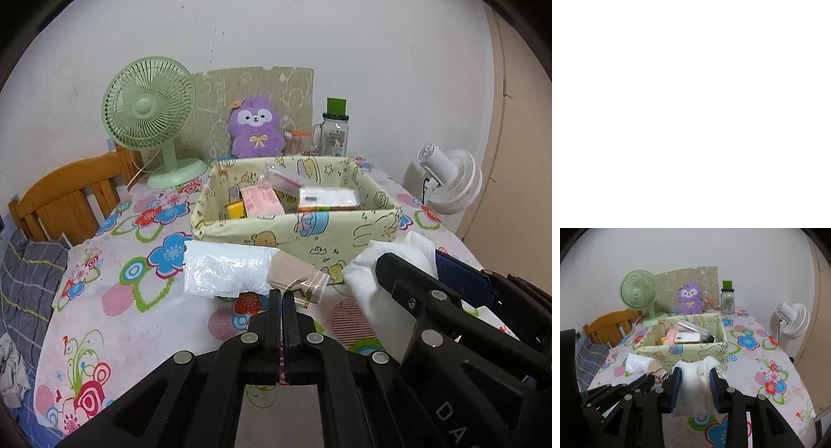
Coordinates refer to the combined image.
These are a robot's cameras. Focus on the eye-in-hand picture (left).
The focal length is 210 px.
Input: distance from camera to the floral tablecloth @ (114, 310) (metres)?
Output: about 0.196 metres
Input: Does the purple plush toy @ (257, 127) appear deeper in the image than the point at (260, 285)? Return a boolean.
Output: true
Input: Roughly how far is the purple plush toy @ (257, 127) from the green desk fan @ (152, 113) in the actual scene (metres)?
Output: about 0.261 metres
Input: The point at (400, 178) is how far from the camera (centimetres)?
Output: about 76.7 centimetres
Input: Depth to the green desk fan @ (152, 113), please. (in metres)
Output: about 0.312 metres
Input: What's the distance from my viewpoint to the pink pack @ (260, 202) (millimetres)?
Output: about 235 millimetres
